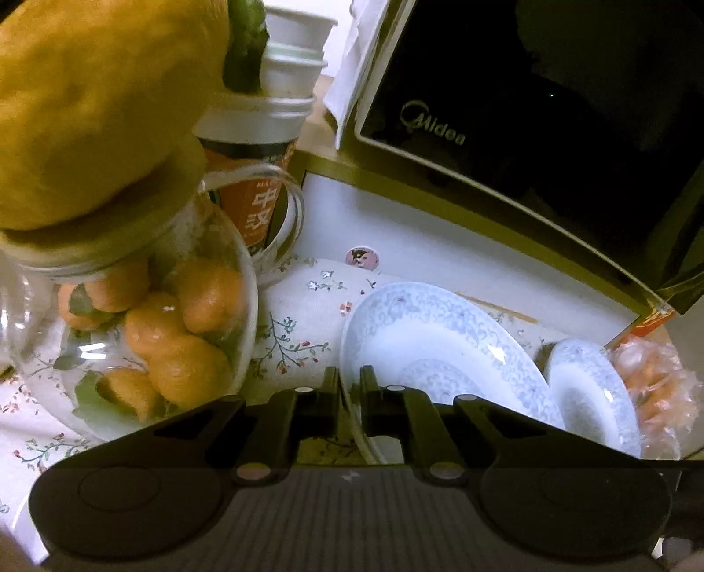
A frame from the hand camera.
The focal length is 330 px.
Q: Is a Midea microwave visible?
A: Yep
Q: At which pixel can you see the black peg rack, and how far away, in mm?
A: I can't spot any black peg rack.
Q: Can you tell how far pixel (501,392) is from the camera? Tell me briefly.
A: About 206 mm from the camera.
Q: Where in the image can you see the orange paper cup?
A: (260,194)
